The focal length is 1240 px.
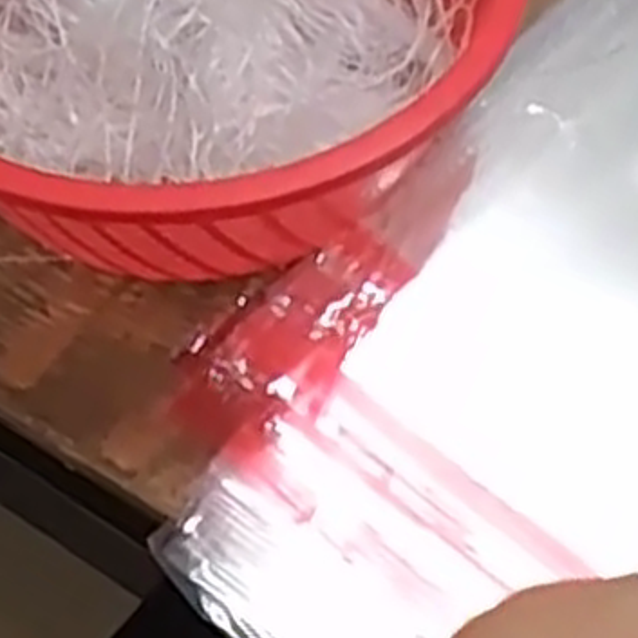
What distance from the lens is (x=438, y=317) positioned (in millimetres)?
341

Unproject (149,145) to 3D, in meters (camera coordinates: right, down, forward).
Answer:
(-0.048, -0.049, 0.344)

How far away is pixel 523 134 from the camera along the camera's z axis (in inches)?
14.47

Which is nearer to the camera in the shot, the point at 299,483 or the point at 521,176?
the point at 299,483

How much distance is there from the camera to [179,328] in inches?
13.76

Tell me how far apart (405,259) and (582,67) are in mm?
87

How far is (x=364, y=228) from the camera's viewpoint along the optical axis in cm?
34.8

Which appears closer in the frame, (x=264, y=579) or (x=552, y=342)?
(x=264, y=579)

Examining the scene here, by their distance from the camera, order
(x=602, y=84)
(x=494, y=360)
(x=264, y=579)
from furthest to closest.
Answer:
(x=602, y=84) → (x=494, y=360) → (x=264, y=579)

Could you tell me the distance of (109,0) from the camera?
35.9 cm

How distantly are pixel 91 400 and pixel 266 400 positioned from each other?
0.049m

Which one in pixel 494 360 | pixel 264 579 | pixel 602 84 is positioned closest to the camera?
pixel 264 579

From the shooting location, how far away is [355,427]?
1.058ft

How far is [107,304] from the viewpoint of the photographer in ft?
1.153

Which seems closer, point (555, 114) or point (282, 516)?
point (282, 516)

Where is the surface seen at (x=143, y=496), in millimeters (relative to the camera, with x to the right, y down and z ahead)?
(-46, 46, 324)

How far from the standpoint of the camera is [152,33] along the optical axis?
1.152 feet

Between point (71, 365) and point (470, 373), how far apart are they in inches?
4.31

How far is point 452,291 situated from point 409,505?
0.212 ft

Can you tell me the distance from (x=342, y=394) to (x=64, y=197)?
0.303 feet

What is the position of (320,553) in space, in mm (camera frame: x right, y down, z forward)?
(0, 58, 308)

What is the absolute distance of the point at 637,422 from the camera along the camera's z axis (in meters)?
0.336

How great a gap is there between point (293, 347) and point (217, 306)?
3.1 centimetres
